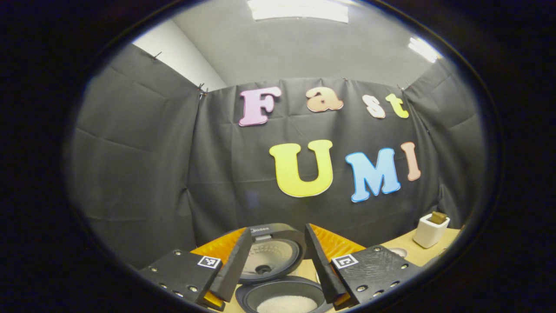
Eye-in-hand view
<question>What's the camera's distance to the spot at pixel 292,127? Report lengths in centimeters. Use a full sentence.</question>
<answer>The distance between the lens and the spot at pixel 292,127 is 80.7 cm.</answer>
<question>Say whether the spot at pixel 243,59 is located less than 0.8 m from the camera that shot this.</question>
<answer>Nope.</answer>
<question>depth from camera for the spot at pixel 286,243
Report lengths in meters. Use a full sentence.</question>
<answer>The distance between the lens and the spot at pixel 286,243 is 0.274 m.</answer>
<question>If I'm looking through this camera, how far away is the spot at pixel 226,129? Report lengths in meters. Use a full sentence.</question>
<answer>In this image, the depth of the spot at pixel 226,129 is roughly 0.850 m.</answer>
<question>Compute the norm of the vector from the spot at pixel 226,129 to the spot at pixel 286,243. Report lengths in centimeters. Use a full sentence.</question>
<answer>The estimated distance from the spot at pixel 286,243 to the spot at pixel 226,129 is 81.1 cm.</answer>
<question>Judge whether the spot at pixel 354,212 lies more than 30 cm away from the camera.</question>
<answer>Yep.</answer>
